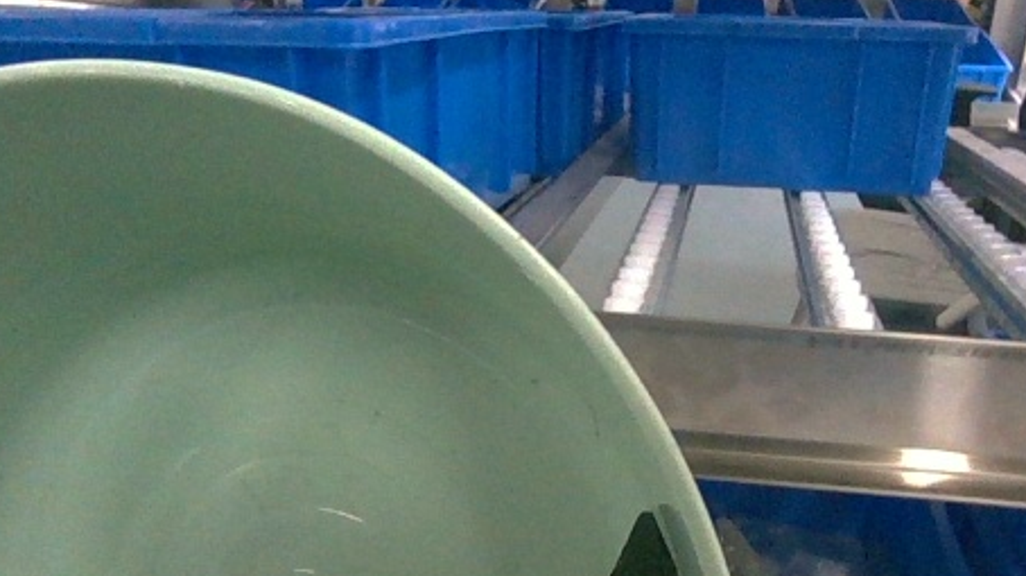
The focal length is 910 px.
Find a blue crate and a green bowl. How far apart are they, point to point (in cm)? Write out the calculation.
Blue crate: at (789, 93), depth ≈ 90.0 cm
Green bowl: at (247, 502), depth ≈ 11.7 cm
Gap in the image plane ≈ 35.3 cm
Depth gap = 90.0 − 11.7 = 78.3 cm
Total distance = √(gap in the image plane² + depth gap²) = √(35.3² + 78.3²) = 85.9 cm
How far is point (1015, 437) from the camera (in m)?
0.503
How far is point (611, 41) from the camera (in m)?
1.050
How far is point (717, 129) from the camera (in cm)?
92.3
